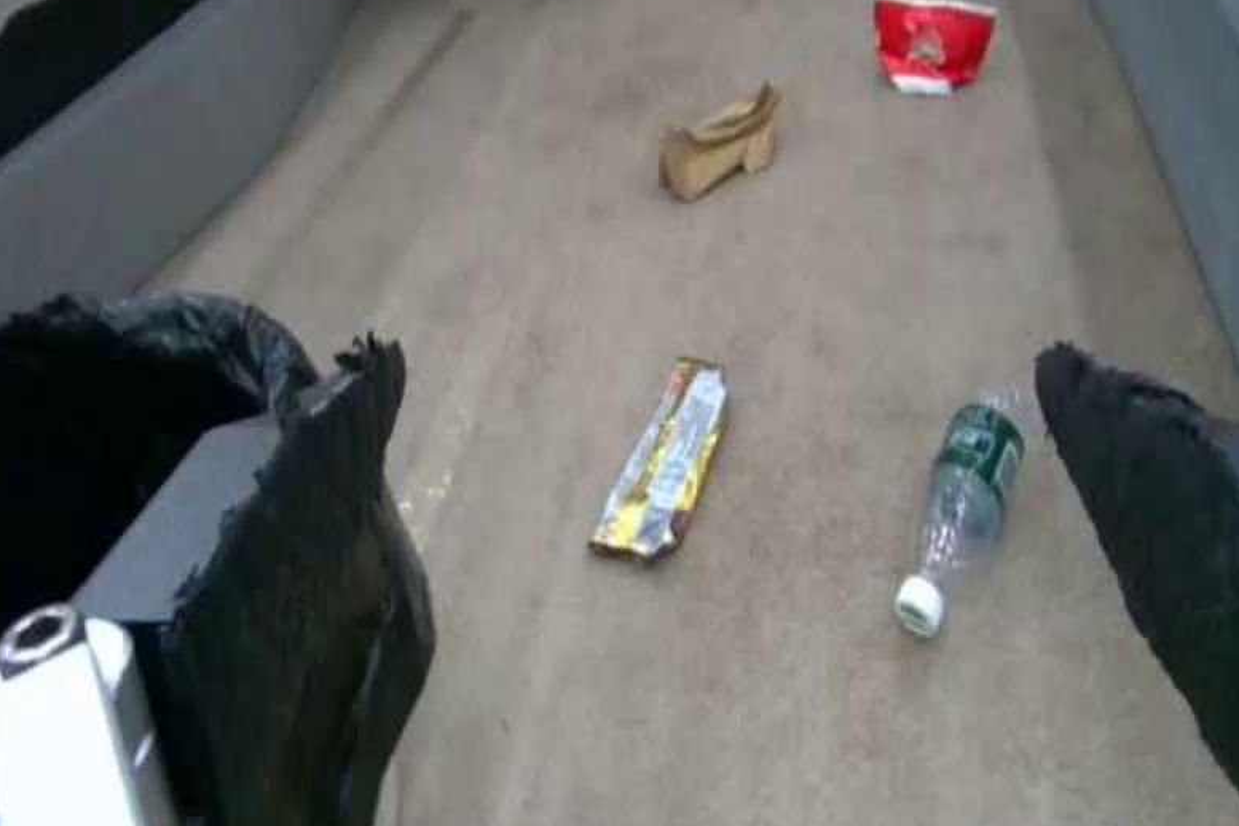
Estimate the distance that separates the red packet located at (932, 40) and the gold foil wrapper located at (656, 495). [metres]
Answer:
A straight line from the red packet located at (932, 40) to the gold foil wrapper located at (656, 495) would be 0.688m long.
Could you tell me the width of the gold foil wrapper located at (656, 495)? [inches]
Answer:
A gripper closing on the gold foil wrapper located at (656, 495) needs an opening of about 2.7in.
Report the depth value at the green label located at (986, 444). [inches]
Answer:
The green label located at (986, 444) sits 23.1in from the camera.
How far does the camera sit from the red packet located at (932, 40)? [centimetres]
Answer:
In camera coordinates, the red packet located at (932, 40) has a depth of 106.3cm.
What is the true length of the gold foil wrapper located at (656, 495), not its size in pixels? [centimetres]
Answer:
The object referred to as the gold foil wrapper located at (656, 495) is roughly 18.3cm long.
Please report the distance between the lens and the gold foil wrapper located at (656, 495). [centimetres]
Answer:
Relative to the camera, the gold foil wrapper located at (656, 495) sits at a depth of 66.9cm.
